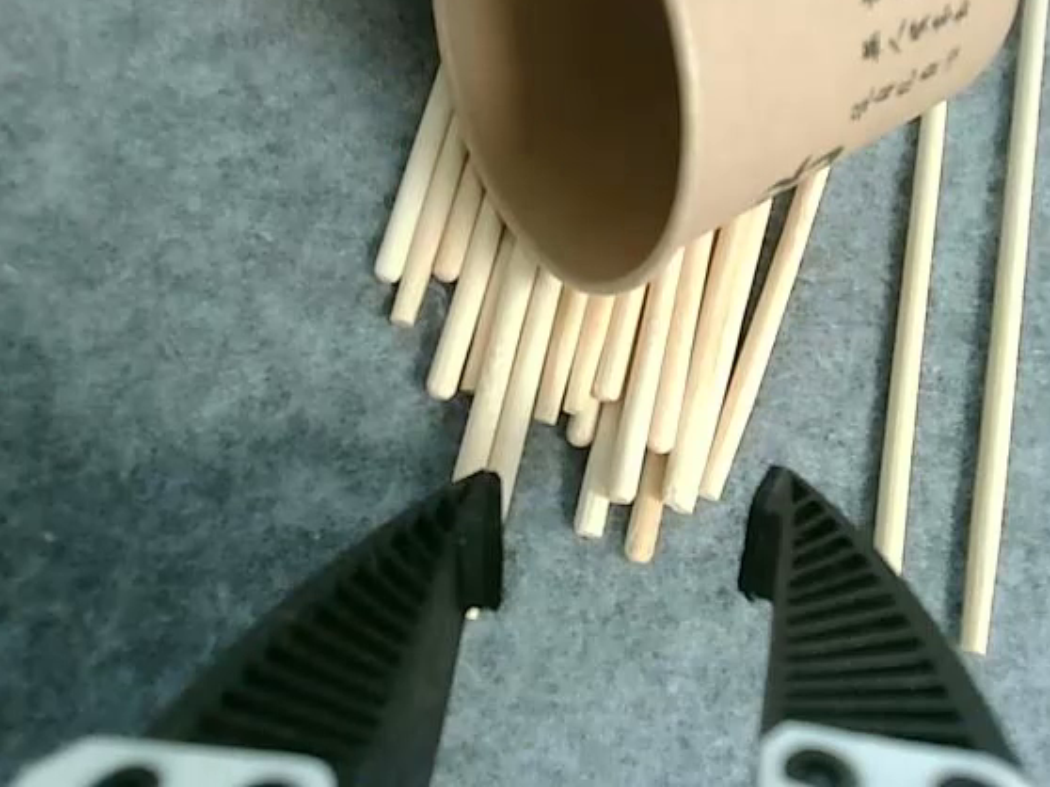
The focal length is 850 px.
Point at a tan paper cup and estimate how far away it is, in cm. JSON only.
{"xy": [811, 16], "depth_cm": 12.3}
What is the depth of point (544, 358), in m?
0.167
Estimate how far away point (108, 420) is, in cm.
15.1
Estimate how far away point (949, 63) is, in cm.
15.6
